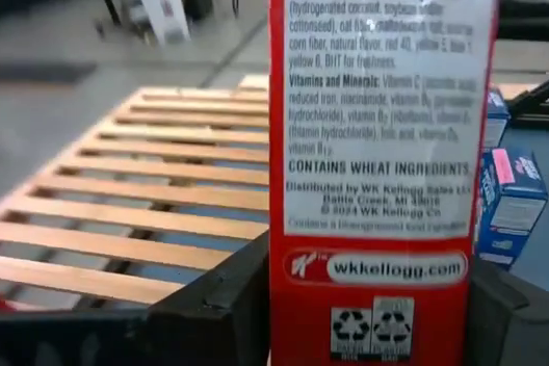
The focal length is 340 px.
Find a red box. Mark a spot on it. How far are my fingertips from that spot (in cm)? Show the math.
Where the fingertips would meet: pixel (347, 240), depth ~ 11.0 cm
Red box: pixel (381, 179), depth ~ 6.7 cm
Forward = object depth - fingertip depth = 6.7 - 11.0 = -4.3 cm
Right of the fingertips ~ 0.3 cm
Down from the fingertips ~ -2.0 cm
Distance = sqrt(forward**2 + right**2 + down**2) = sqrt((-4.3)**2 + 0.3**2 + (-2.0)**2) = 4.8 cm
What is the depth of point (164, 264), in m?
0.213
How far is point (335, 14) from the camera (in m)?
0.063
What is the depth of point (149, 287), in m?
0.199
